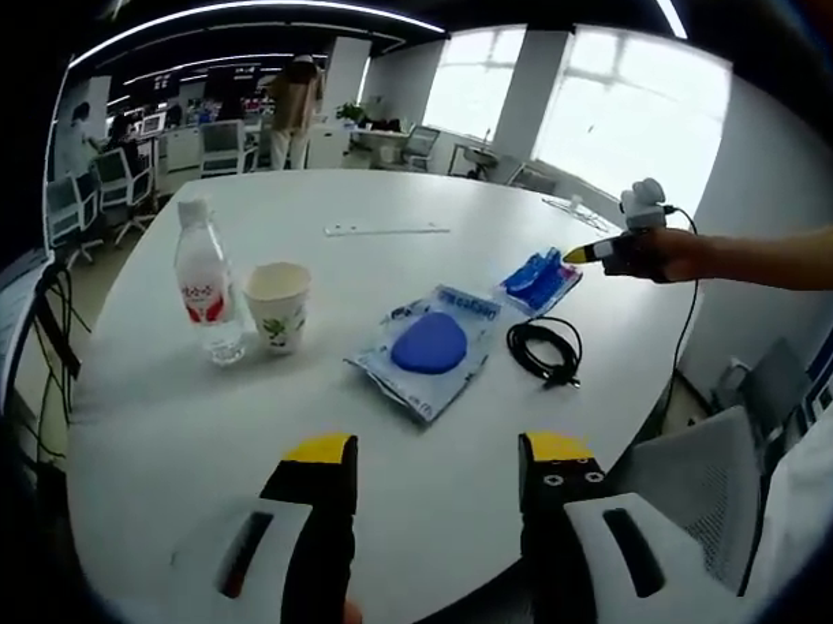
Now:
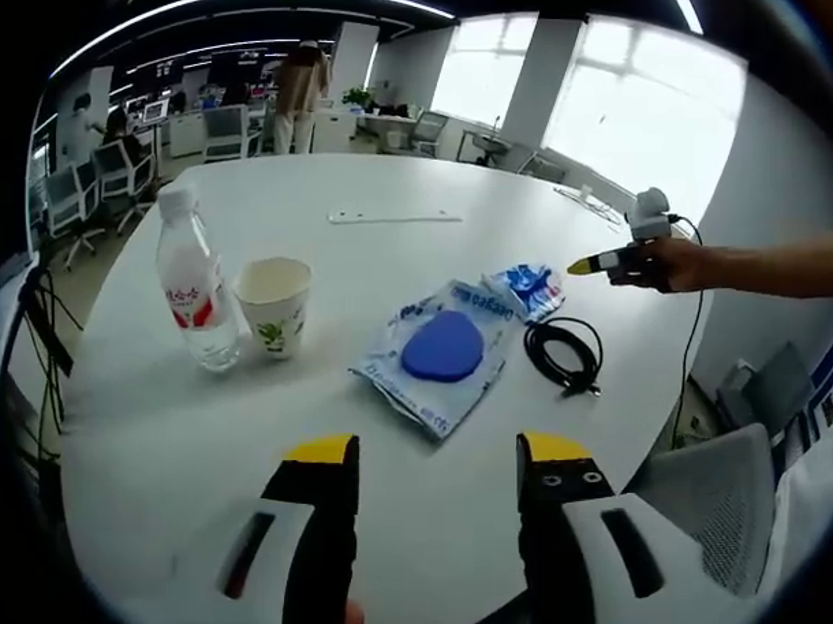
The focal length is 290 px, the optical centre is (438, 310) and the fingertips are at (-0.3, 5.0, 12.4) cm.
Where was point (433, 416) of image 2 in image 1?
[419, 402]
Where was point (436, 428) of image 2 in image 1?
[422, 412]
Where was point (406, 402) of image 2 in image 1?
[396, 389]
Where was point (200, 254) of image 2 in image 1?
[214, 256]
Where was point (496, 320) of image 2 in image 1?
[479, 320]
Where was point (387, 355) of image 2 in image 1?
[378, 350]
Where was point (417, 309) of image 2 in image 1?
[406, 310]
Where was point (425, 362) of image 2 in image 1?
[413, 356]
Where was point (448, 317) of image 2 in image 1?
[434, 317]
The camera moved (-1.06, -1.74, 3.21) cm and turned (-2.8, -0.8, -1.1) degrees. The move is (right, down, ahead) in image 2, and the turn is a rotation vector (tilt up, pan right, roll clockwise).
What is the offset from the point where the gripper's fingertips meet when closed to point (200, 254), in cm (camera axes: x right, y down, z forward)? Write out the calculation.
Match in image 1: (214, 256)
Lens distortion: too large to triangulate
Estimated depth ≈ 15.2 cm
Right of the camera ≈ -17.1 cm
Down from the camera ≈ -4.0 cm
Offset = (right, down, depth) − fingertips = (-17.1, -4.0, 15.2) − (-0.3, 5.0, 12.4) = (-16.8, -9.0, 2.8) cm
If I closed now, would that point be between the fingertips? no
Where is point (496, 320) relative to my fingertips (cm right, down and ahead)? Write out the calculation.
Match in image 1: (479, 320)
Lens distortion: small
Without the rotation = (479, 320) rotated by (2.8, 0.8, 1.1) degrees = (483, 307)
Shift in x = 483 − 496 = -13 px
Pixels from centre = 483 − 438 = 45 px
Depth = (focal length × move right − pixels from centre × move ahead) / shift = (290 × (-1.06) − 45 × 3.21) / (-13) = (-307.4 − 144.45) / (-13) = -451.85 / (-13) = 34.8 cm
Right of the camera = (x − centre x) × depth / focal length = (496 − 438) × 34.8 / 290 = 7.0 cm
Down from the camera = (y − centre y) × depth / focal length = (320 − 310) × 34.8 / 290 = 1.2 cm
Offset = (right, down, depth) − fingertips = (7.0, 1.2, 34.8) − (-0.3, 5.0, 12.4) = (7.3, -3.8, 22.4) cm
If I closed now, would that point be between the fingertips? no
